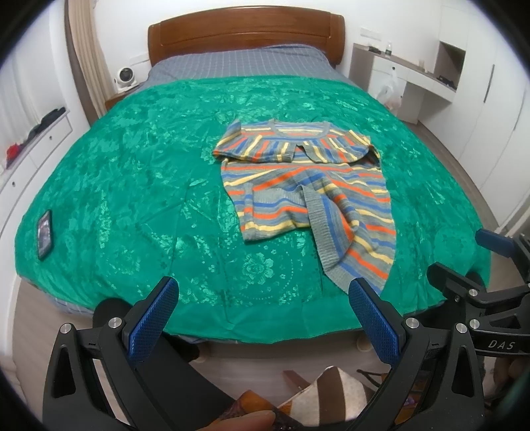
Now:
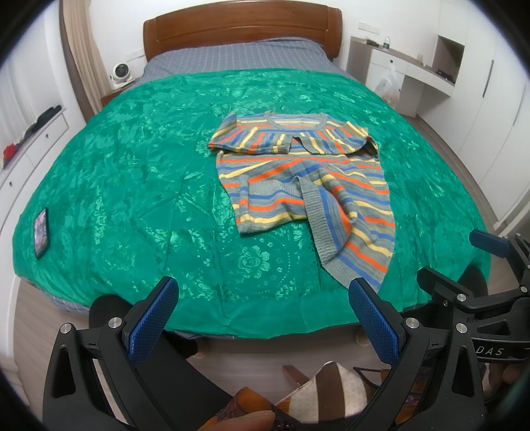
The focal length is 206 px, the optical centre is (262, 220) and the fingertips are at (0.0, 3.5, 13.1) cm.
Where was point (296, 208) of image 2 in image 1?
[299, 216]
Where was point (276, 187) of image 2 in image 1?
[280, 196]
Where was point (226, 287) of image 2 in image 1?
[230, 293]
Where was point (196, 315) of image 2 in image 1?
[199, 319]
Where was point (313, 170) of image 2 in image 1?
[316, 179]
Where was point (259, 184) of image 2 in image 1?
[263, 192]
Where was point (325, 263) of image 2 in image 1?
[327, 270]
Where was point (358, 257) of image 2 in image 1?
[359, 263]
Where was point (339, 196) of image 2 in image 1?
[341, 204]
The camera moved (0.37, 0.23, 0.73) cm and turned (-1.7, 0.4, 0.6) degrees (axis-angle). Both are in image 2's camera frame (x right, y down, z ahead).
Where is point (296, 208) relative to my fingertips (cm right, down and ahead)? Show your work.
Same point in image 1: (299, 216)
Lens distortion: small
Corrected for the turn = (299, 216) rotated by (1.7, -0.4, -0.6) degrees = (297, 210)
Disparity in y = 210 − 208 = 2 px, too small to triangulate
Depth by eye ≈ 31.2 cm
Right of the camera = (x − centre x) × depth ÷ focal length = (296 − 262) × 31.2 ÷ 206 = 5.1 cm
Down from the camera = (y − centre y) × depth ÷ focal length = (208 − 220) × 31.2 ÷ 206 = -1.8 cm
From the fingertips = (right, down, depth) − fingertips = (5.1, -1.8, 31.2) − (0.0, 3.5, 13.1) = (5.1, -5.3, 18.1) cm
Would closing now pinch that exact spot? no
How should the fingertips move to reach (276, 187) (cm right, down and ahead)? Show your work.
Same point in image 1: (280, 196)
Lens distortion: small
Corrected for the turn = (280, 196) rotated by (1.7, -0.4, -0.6) degrees = (278, 190)
Disparity in y = 190 − 187 = 3 px, too small to triangulate
Depth by eye ≈ 34.7 cm
Right of the camera = (x − centre x) × depth ÷ focal length = (276 − 262) × 34.7 ÷ 206 = 2.4 cm
Down from the camera = (y − centre y) × depth ÷ focal length = (187 − 220) × 34.7 ÷ 206 = -5.6 cm
From the fingertips = (right, down, depth) − fingertips = (2.4, -5.6, 34.7) − (0.0, 3.5, 13.1) = (2.4, -9.1, 21.6) cm
Would closing now pinch that exact spot? no
